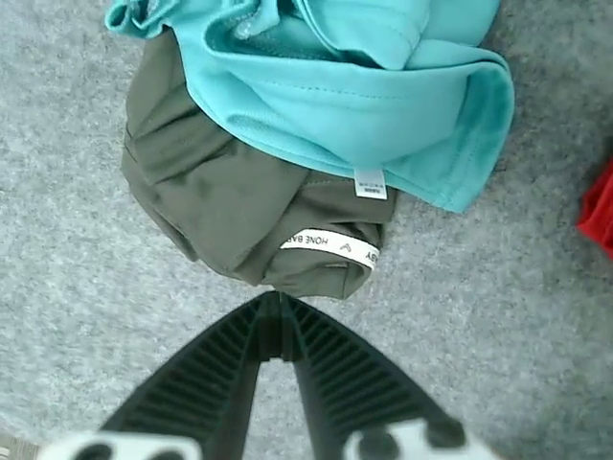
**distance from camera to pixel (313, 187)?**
20.4 centimeters

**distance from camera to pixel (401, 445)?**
7.2 centimeters

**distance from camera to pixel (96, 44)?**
21.8 centimeters

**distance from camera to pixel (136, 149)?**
18.5 centimeters

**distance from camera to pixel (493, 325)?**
22.9 centimeters

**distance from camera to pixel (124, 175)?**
23.2 centimeters

